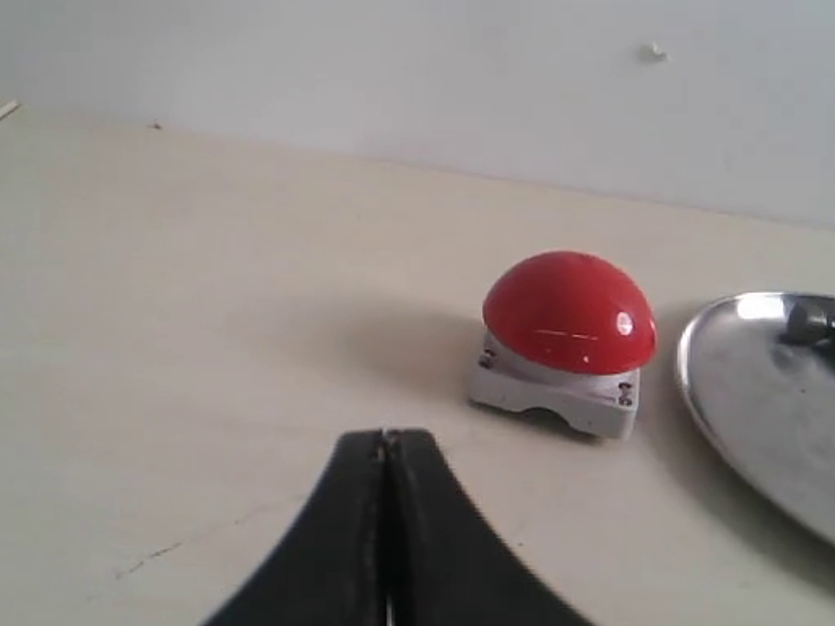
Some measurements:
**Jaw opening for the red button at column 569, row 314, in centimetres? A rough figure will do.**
~8 centimetres

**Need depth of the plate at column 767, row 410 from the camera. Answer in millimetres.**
~435 millimetres

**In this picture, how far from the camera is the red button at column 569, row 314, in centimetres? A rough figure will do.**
~35 centimetres

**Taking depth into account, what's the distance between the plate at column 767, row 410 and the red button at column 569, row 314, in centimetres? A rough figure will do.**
~16 centimetres

